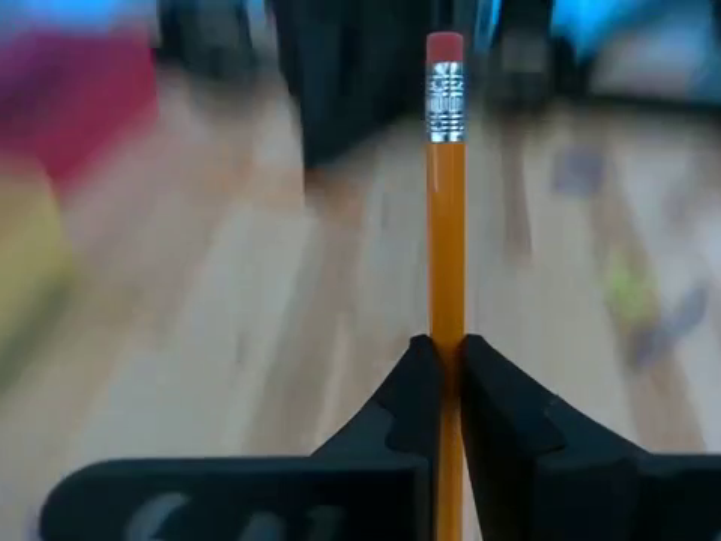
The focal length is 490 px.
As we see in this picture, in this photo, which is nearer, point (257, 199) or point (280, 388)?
point (280, 388)

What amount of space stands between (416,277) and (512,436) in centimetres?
27.7

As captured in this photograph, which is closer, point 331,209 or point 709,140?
point 331,209

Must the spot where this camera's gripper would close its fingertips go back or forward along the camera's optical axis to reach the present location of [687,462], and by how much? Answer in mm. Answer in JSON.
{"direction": "back", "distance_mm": 75}

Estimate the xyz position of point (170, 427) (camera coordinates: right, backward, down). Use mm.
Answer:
(-103, -272, 86)

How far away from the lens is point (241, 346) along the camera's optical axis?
0.306 m

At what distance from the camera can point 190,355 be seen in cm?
30.1

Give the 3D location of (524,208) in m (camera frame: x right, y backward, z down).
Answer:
(0.134, -0.387, -0.051)

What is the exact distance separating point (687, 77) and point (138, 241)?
55.8cm

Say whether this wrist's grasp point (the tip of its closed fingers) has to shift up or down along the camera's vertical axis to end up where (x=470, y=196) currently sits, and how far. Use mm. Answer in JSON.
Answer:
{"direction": "up", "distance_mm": 82}

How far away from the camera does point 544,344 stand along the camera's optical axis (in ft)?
0.993

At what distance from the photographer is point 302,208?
15.25 inches

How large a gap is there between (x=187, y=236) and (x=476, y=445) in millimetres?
326

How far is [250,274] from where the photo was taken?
343 mm

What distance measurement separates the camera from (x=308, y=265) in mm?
348

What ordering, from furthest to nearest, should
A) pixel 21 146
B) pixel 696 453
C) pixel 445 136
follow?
pixel 21 146, pixel 696 453, pixel 445 136

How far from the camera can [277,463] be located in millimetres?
35

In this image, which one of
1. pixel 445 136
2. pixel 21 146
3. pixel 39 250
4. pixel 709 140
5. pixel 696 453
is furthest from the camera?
pixel 709 140

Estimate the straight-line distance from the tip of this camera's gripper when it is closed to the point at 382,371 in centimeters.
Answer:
18.9

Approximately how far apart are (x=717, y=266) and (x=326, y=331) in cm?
29.5

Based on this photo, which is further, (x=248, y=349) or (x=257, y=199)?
(x=257, y=199)

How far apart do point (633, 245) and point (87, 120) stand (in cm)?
44.6

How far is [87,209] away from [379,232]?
22.2cm

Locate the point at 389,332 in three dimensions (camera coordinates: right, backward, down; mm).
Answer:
(19, -311, 40)

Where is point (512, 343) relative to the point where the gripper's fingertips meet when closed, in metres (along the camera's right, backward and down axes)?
(0.078, -0.196, 0.026)

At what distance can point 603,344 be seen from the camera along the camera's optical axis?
30.2 centimetres

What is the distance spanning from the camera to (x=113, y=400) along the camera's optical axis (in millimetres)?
283
